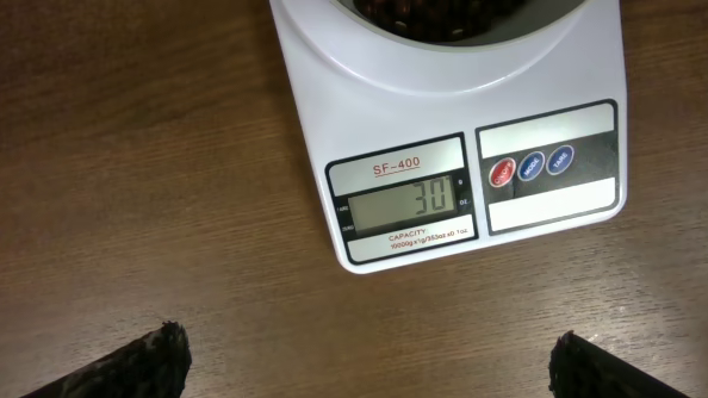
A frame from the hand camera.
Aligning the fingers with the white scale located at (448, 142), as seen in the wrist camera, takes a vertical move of 2.2 cm up.
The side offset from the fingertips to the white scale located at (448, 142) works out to 3.4 cm right.
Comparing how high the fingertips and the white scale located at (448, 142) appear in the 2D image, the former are lower.
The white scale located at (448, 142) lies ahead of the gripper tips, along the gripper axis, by 11.0 cm.
